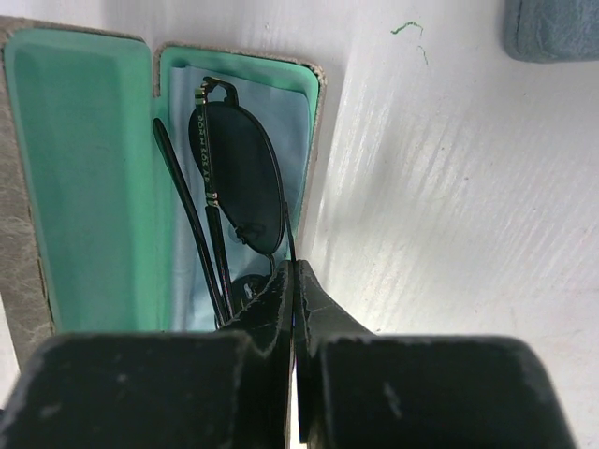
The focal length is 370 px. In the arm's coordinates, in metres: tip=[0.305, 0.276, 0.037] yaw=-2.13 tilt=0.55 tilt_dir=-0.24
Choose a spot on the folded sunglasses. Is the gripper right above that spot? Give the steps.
Folded sunglasses: pixel (238, 178)
Where the gripper would land: (305, 242)
Gap right in the picture ~ -0.025 m
Gap up in the picture ~ 0.035 m
Picture right, in the arm's axes = (cos(yaw), sin(yaw)) = (cos(-2.13), sin(-2.13)) = (-0.531, -0.848)
Picture up, in the arm's axes = (-sin(yaw), cos(yaw)) = (0.848, -0.531)
Move = gap right * picture right + gap up * picture up = -0.025 * (-0.531, -0.848) + 0.035 * (0.848, -0.531) = (0.043, 0.003) m
Target = tip + move = (0.305, 0.276) + (0.043, 0.003) = (0.348, 0.279) m
Length of the move = sqrt(0.043**2 + 0.003**2) = 0.043 m
Lined up (within 0.02 m)? 0.043 >= 0.02, so no
